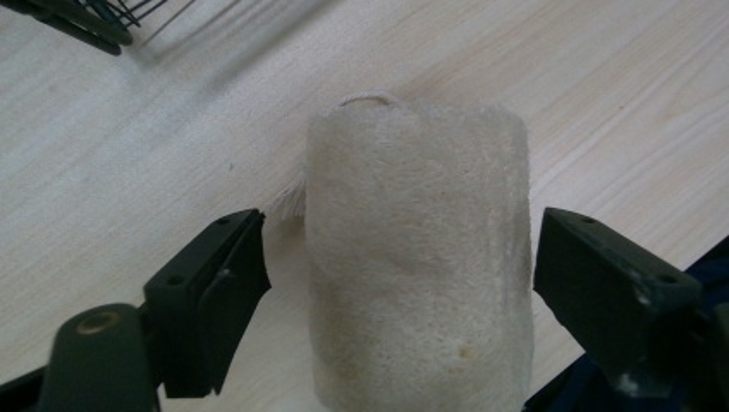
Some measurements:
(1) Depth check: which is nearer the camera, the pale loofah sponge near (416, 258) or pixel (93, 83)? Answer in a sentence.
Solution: Of pixel (93, 83) and the pale loofah sponge near (416, 258), the one nearer the lens is the pale loofah sponge near (416, 258).
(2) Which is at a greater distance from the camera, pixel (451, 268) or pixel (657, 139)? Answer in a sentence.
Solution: Of pixel (451, 268) and pixel (657, 139), the one sitting further away is pixel (657, 139).
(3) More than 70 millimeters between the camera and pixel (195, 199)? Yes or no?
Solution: Yes.
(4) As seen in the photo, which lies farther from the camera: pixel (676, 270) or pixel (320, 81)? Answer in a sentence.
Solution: Out of pixel (676, 270) and pixel (320, 81), the one further from the camera is pixel (320, 81).
